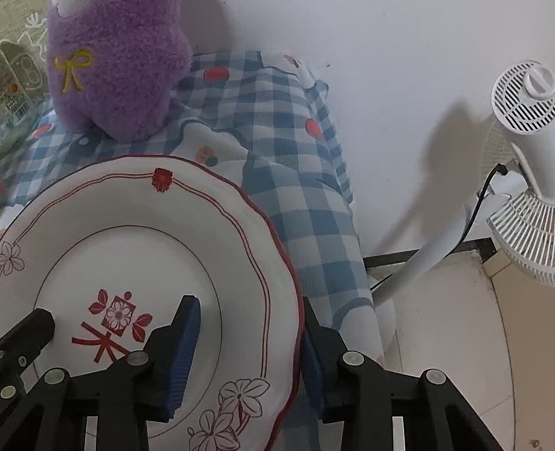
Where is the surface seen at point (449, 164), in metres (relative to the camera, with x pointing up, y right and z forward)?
(0.121, 0.345, 0.481)

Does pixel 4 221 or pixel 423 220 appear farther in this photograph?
pixel 423 220

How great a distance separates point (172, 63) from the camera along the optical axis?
6.24 inches

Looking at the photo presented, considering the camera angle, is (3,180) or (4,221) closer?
(4,221)

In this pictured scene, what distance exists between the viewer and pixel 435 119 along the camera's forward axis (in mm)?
379

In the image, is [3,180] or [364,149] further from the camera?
[364,149]

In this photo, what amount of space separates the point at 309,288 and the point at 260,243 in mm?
33

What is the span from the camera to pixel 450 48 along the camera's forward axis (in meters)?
0.27

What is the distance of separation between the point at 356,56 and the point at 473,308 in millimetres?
1000

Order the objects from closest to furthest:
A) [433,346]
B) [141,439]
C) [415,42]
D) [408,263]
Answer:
[141,439]
[415,42]
[408,263]
[433,346]

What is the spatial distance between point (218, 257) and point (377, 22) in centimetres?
30.7

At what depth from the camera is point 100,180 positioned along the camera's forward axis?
0.13 metres

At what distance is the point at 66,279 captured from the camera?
12.4cm

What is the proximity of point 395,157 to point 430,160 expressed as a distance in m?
0.09

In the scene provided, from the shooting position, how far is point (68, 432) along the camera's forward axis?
41 mm

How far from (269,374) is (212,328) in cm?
3.8

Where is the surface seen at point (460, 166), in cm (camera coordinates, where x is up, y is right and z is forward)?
(12.2, 37.9, 48.6)

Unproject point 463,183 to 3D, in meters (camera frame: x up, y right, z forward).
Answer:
(0.099, 0.432, 0.544)

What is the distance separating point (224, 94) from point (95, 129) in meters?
0.12

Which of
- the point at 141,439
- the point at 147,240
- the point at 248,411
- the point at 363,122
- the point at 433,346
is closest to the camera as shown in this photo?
the point at 141,439

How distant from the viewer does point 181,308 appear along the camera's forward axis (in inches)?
4.09

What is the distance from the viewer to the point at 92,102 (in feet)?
0.51

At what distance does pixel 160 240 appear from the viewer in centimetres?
13.6
